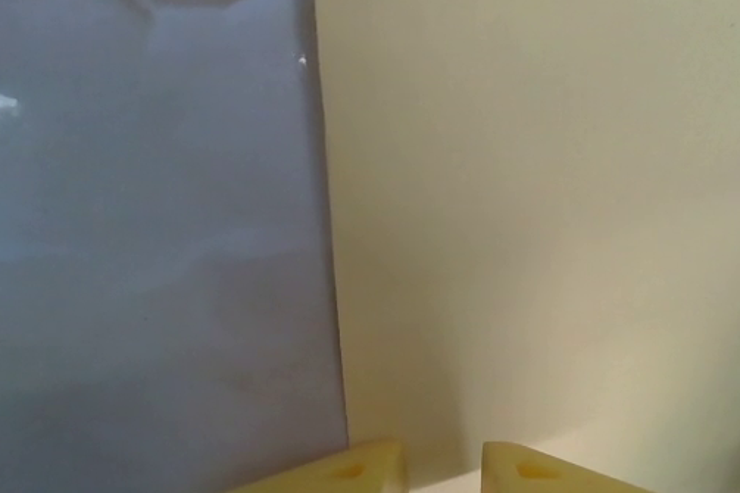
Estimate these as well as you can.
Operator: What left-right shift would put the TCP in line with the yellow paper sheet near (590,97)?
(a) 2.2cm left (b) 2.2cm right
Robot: (b)
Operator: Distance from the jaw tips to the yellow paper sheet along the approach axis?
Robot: 1.9cm.
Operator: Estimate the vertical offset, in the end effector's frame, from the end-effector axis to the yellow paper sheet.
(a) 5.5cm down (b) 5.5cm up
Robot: (b)
